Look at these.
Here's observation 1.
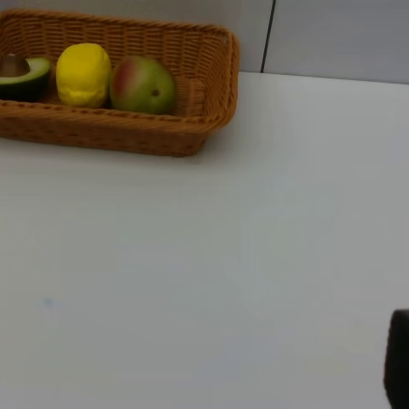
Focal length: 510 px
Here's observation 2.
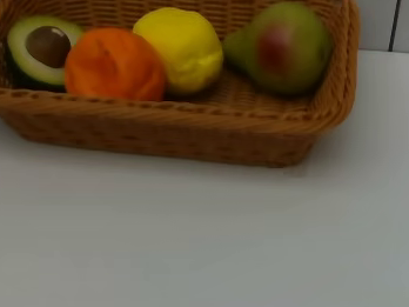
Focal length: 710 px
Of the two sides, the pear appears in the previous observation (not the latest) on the left.
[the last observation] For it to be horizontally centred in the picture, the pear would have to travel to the left.
